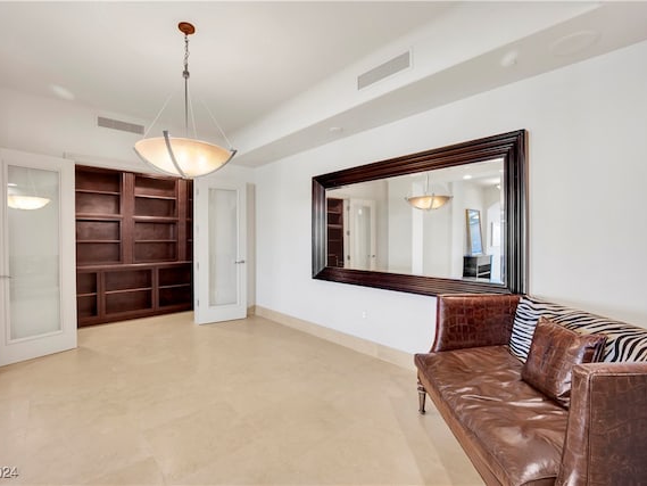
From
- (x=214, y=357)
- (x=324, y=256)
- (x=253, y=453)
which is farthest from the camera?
(x=324, y=256)

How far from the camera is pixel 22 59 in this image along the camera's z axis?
3022 millimetres

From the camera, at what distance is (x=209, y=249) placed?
5.07m

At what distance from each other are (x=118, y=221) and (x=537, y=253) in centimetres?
554

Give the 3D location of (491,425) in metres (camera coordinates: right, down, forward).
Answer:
(0.74, 0.80, 1.43)

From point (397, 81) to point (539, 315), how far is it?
2.09m

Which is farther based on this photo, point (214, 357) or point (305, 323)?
point (305, 323)

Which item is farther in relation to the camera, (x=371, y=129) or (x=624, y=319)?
(x=371, y=129)

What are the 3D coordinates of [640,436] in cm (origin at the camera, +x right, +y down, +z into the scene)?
(101, 61, 104)

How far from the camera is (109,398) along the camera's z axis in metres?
2.58

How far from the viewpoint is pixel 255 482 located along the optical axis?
1.72m

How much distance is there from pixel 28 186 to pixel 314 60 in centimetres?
342

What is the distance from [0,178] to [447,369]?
455 cm

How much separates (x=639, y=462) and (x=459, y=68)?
2410mm

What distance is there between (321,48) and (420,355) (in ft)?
8.83

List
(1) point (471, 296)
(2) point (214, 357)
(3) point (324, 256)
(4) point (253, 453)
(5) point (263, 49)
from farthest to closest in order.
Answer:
(3) point (324, 256) → (2) point (214, 357) → (5) point (263, 49) → (1) point (471, 296) → (4) point (253, 453)

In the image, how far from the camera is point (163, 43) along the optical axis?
2.78m

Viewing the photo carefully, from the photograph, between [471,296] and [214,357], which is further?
[214,357]

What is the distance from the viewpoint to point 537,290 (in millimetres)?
2538

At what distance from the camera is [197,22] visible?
8.27ft

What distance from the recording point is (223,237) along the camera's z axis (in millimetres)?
5202

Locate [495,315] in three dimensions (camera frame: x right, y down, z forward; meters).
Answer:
(1.26, 0.53, 2.39)

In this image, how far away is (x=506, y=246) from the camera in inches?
105
